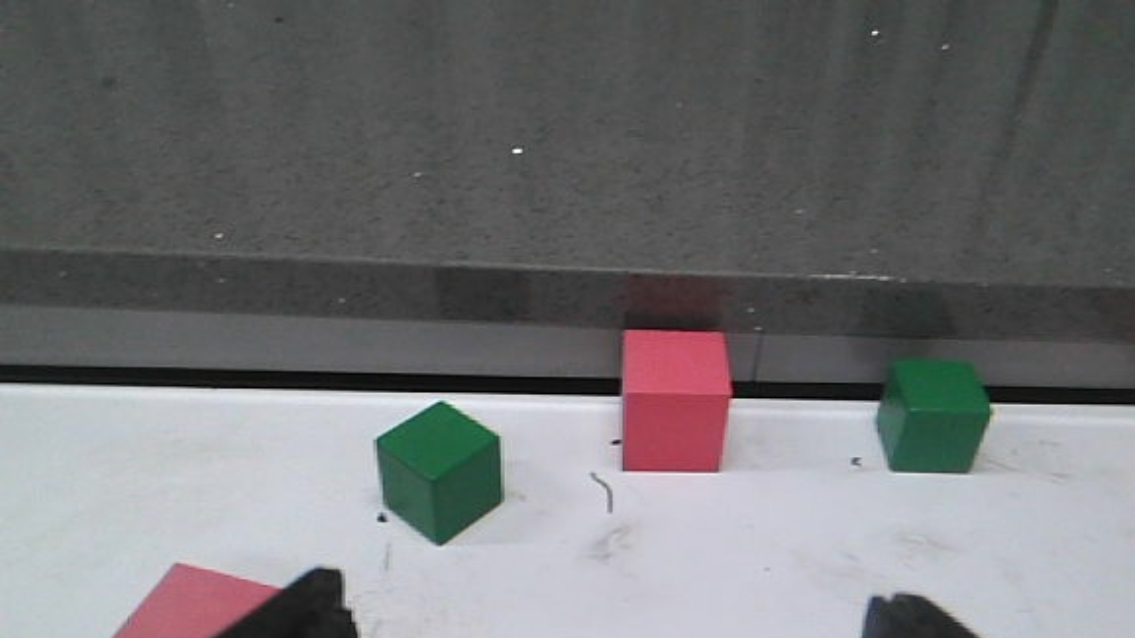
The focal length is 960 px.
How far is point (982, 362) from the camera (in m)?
0.604
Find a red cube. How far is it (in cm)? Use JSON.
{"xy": [678, 399], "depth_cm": 52.8}
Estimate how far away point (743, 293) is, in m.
0.566
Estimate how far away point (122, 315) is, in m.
0.572
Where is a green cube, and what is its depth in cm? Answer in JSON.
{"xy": [438, 472], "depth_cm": 48.5}
